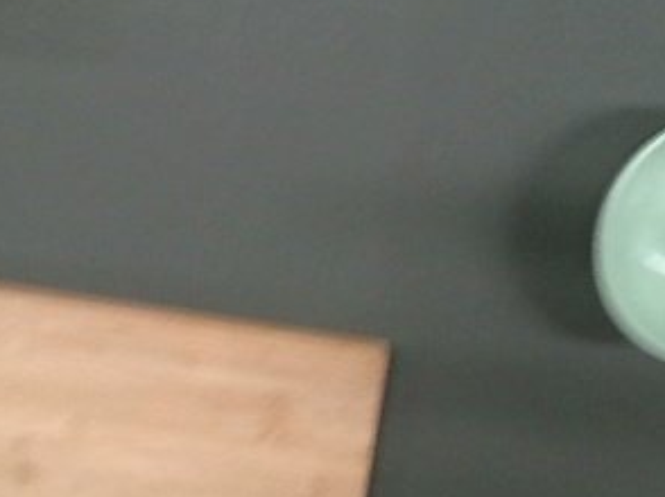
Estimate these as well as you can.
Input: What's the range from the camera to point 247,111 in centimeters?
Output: Looks like 48.4 cm.
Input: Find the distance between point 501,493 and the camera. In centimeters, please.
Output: It's about 53.8 cm away.
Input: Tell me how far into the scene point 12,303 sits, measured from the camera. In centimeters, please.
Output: It's about 51.0 cm away.
